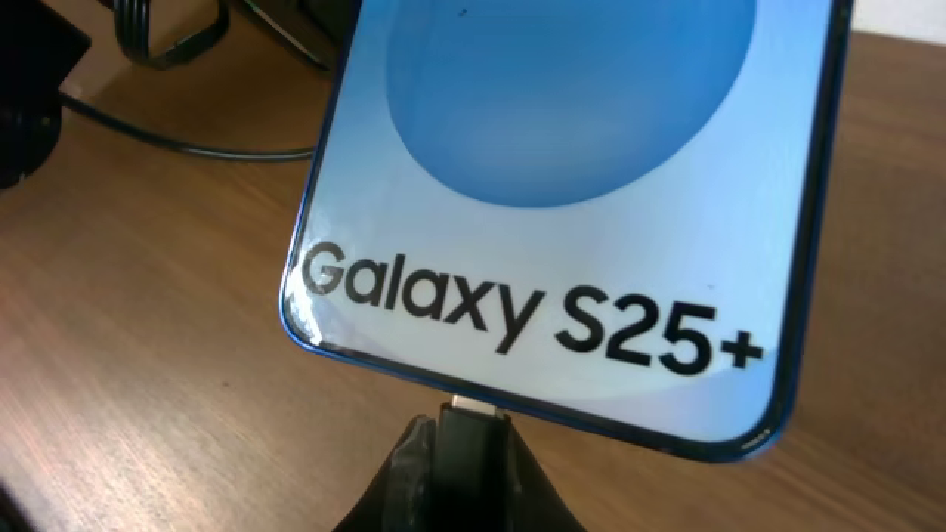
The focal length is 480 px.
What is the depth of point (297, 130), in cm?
53.7
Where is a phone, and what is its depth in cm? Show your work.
Location: (550, 263)
Edges: (315, 163), (816, 236)
Size in the image = √((816 - 315)² + (236 - 163)²) = 506 px
Actual size ≈ 8.0 cm
Depth = focal length · actual size / size in the image = 480 · 8.0 / 506 = 7.6 cm
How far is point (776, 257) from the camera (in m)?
0.066
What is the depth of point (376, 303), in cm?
7.8
